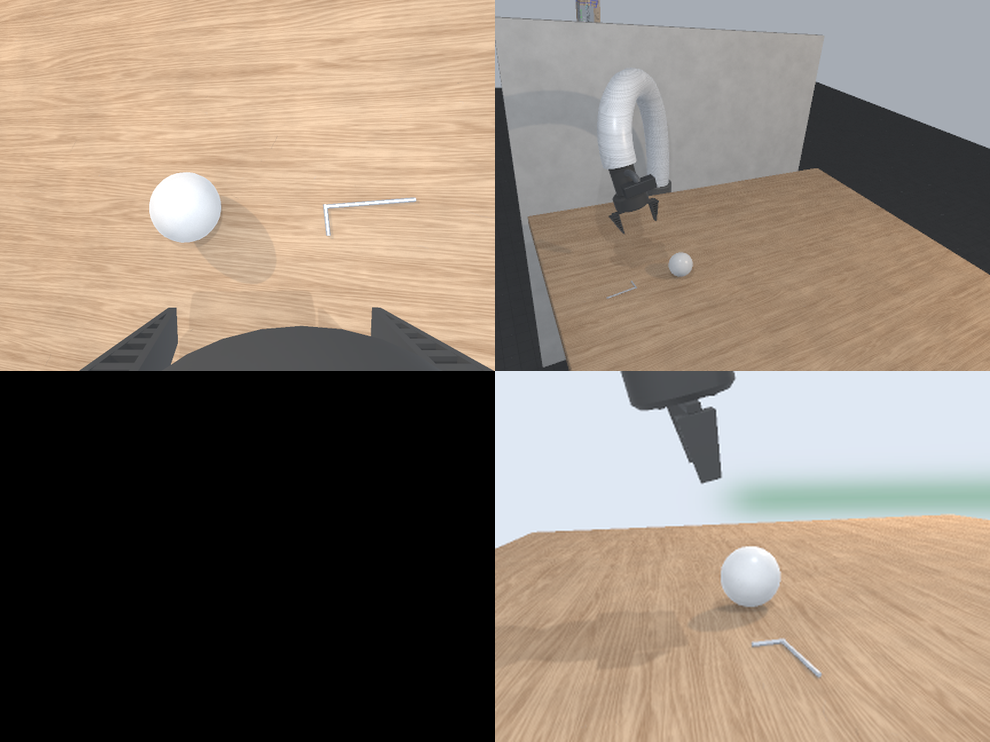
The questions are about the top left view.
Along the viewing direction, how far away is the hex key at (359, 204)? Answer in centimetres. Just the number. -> 22.1
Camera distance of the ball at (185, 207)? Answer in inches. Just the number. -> 7.8
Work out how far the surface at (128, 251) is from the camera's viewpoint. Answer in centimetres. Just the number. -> 26.3
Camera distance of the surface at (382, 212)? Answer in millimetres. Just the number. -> 219
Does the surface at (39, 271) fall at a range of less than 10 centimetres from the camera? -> no
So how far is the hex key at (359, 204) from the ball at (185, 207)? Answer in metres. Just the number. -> 0.136
